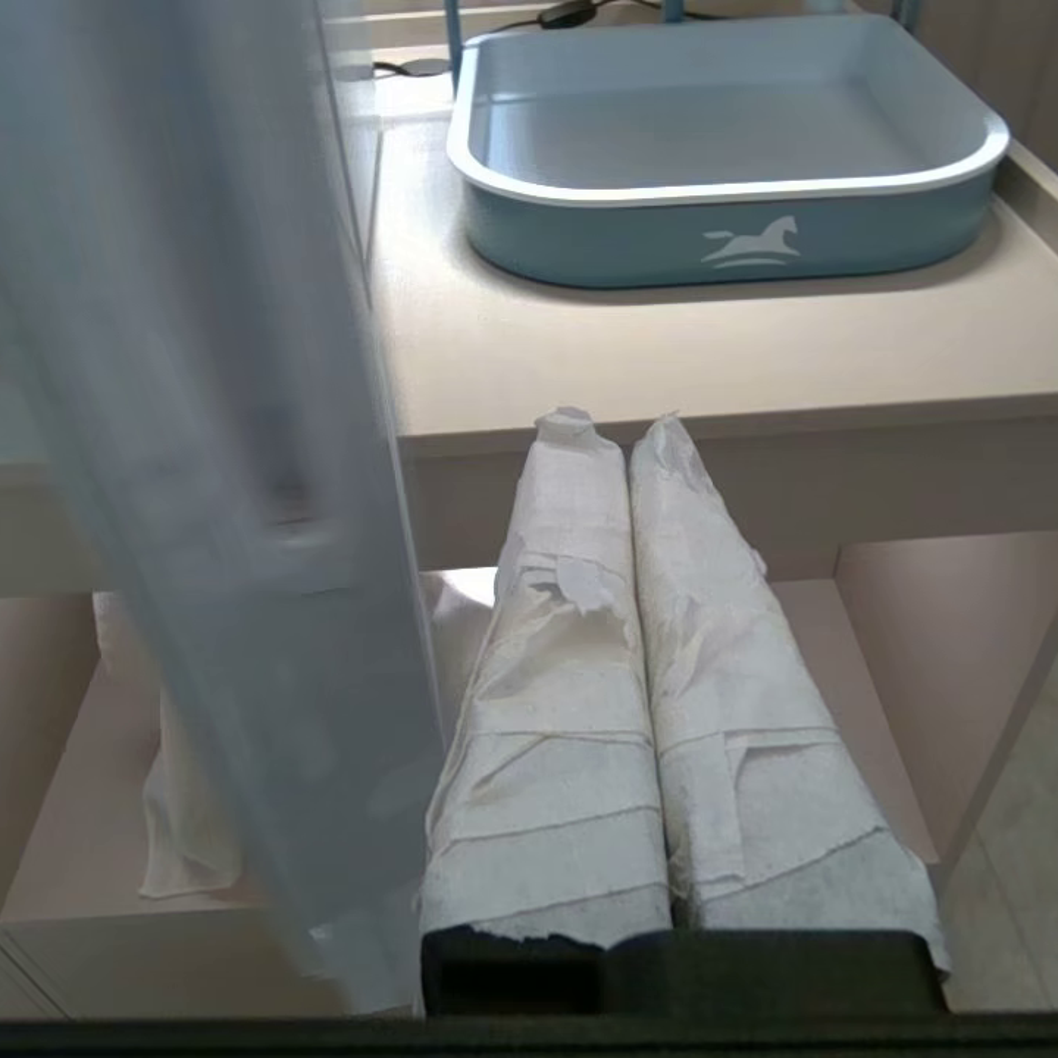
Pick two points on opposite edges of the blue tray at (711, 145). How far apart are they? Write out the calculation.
True size: about 34.0 cm
Opposite edges: (450, 159), (1008, 130)
Apparent size = sqrt((1008 - 450)^2 + (159 - 130)^2) = 559 px
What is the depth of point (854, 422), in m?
0.48
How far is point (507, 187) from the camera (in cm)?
55.0
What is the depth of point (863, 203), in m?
0.54
